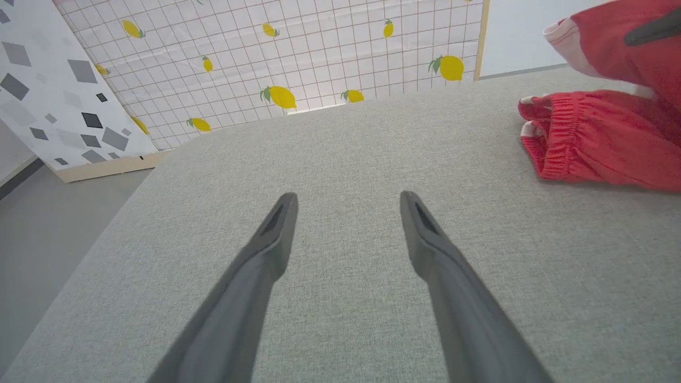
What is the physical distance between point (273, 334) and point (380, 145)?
0.717 feet

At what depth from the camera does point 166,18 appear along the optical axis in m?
0.751

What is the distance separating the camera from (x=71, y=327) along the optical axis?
21.5 centimetres

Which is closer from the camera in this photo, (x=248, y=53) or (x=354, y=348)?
(x=354, y=348)

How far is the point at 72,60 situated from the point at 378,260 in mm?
1189

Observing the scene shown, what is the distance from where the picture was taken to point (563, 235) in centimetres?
18.7

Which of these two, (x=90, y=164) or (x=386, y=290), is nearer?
(x=386, y=290)

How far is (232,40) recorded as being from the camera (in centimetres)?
79.7

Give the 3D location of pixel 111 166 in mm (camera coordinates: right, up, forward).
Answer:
(-1008, 67, 1110)

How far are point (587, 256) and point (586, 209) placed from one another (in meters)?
0.044

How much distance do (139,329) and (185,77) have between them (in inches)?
35.19

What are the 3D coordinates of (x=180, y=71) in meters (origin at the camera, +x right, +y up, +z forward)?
(-0.533, 0.369, 0.853)

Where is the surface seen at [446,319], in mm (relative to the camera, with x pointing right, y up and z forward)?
(27, -35, 65)

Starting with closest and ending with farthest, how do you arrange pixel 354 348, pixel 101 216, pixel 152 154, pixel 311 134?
pixel 354 348
pixel 311 134
pixel 101 216
pixel 152 154

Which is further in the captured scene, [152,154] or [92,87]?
[152,154]

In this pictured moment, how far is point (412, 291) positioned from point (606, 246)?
14.0cm

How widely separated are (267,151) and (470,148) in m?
0.248

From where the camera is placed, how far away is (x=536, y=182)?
22.5cm

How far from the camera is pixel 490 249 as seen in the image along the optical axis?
0.190 meters

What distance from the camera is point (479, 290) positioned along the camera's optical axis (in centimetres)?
6.4

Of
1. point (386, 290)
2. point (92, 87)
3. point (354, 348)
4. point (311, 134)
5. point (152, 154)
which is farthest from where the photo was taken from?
point (152, 154)

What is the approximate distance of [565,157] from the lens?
0.670 ft

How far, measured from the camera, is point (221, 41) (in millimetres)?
798
